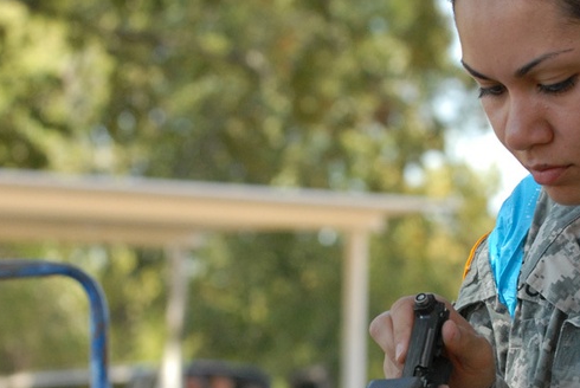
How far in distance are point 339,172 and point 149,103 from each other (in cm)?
937

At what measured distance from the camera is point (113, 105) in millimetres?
15723

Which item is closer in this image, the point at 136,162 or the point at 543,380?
the point at 543,380

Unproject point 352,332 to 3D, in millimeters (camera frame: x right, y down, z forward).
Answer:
(559, 1252, 14669)

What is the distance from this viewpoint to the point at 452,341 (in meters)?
2.30

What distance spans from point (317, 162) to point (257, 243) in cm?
432

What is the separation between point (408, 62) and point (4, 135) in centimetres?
383

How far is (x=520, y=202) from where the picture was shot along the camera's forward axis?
291 centimetres

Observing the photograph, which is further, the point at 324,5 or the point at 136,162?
the point at 136,162

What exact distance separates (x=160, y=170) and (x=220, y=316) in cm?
522

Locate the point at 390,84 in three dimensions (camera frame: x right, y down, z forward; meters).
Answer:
(1.31, -1.43, 21.43)

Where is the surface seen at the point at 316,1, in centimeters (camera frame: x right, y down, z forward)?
(25, -177, 1512)

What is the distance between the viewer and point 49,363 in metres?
33.3

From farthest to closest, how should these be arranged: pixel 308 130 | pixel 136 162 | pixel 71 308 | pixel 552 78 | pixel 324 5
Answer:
pixel 71 308, pixel 136 162, pixel 308 130, pixel 324 5, pixel 552 78

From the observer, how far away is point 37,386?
1579 cm

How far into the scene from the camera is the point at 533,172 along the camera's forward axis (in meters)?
2.35

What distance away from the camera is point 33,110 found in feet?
51.4

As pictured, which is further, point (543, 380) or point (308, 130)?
point (308, 130)

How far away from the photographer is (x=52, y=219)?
52.3 feet

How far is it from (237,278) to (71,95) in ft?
16.5

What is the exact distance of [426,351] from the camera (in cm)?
225

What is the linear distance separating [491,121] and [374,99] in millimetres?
15394

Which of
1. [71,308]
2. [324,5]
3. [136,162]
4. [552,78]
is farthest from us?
[71,308]
